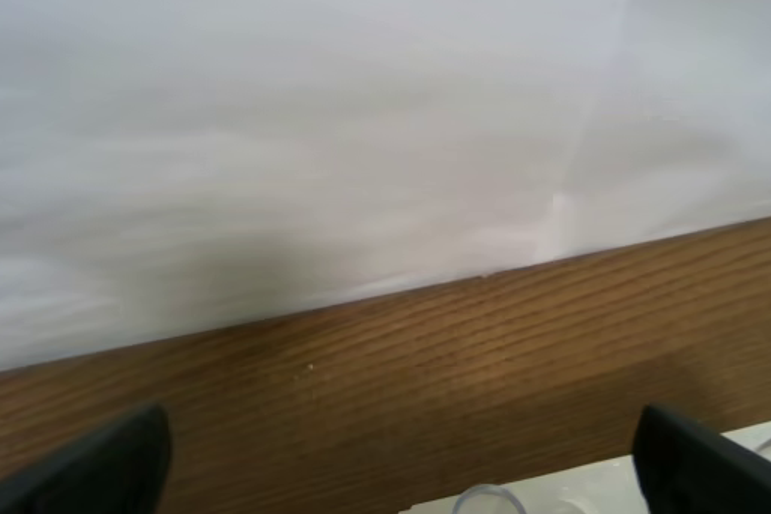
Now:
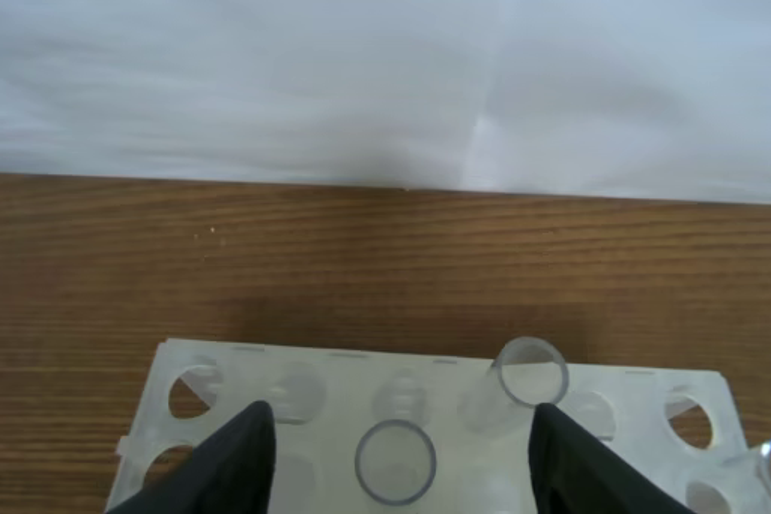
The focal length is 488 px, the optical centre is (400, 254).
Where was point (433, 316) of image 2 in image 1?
[567, 397]
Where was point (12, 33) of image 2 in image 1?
[94, 218]
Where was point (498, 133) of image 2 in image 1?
[569, 205]
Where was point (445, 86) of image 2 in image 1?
[525, 175]
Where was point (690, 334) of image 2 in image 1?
out of view
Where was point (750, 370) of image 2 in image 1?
out of view
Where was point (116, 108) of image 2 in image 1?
[194, 267]
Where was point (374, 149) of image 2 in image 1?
[454, 246]
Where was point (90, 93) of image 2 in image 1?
[169, 258]
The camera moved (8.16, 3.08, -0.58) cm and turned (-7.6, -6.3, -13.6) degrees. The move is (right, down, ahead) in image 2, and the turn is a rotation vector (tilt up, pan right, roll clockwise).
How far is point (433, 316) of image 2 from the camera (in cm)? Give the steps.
In image 1: (567, 397)
Lens distortion: small
Corrected for the turn = (567, 397) rotated by (7.6, 6.3, 13.6) degrees = (590, 375)
Shift in x = 590 - 433 = 157 px
Pixels from centre = 590 - 400 = 190 px
Depth = (focal length * move right - pixels from centre * move ahead) / shift = (488 * 8.16 - 190 * (-0.58)) / 157 = (3982.08 - (-110.2)) / 157 = 4092.28 / 157 = 26.1 cm
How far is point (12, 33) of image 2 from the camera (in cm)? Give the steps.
In image 1: (94, 218)
Lens distortion: small
Corrected for the turn = (94, 218) rotated by (7.6, 6.3, 13.6) degrees = (180, 93)
Shift in x = 180 - 12 = 168 px
Pixels from centre = 180 - 400 = -220 px
Depth = (focal length * move right - pixels from centre * move ahead) / shift = (488 * 8.16 - (-220) * (-0.58)) / 168 = (3982.08 - 127.6) / 168 = 3854.48 / 168 = 22.9 cm
